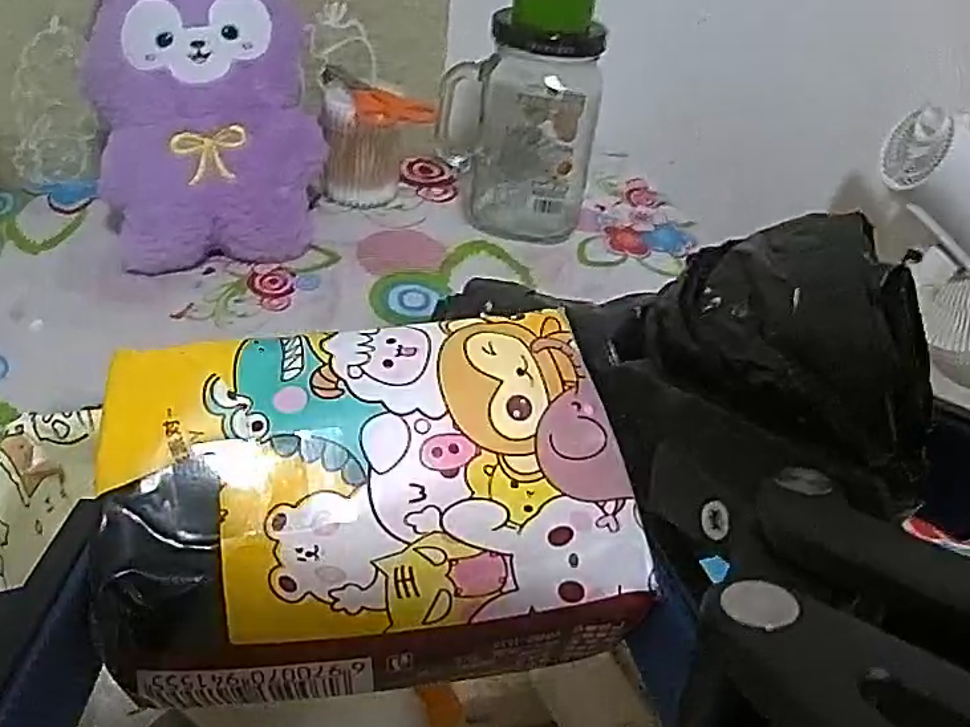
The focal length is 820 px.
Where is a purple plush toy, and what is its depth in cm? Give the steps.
Location: (194, 53)
Endpoints: (99, 113), (298, 84)
Size in the image = √((298 − 99)² + (113 − 84)²) = 201 px
Real size ≈ 12.4 cm
Depth = focal length × real size ÷ size in the image = 820 × 12.4 ÷ 201 = 50.6 cm
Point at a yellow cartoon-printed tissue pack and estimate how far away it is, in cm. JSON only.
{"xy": [327, 514], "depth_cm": 10.3}
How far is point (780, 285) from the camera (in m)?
0.098
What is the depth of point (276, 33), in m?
0.484
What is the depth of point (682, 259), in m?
0.522
